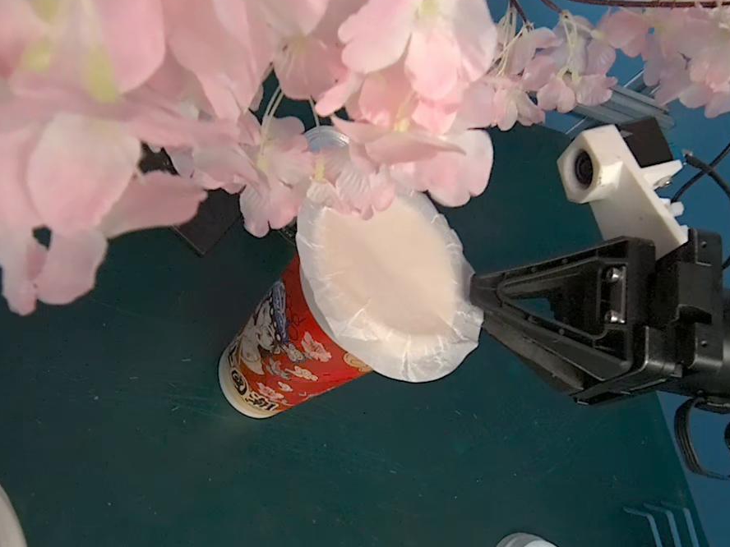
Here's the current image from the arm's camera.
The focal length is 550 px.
viewer distance to the point at (256, 221)	217 mm
viewer distance to the point at (61, 479)	299 mm
viewer distance to the point at (140, 443)	331 mm
viewer distance to the point at (690, 314)	261 mm
viewer distance to the point at (228, 461)	358 mm
viewer distance to the point at (323, 274)	251 mm
the point at (693, 293) depth from viewpoint	260 mm
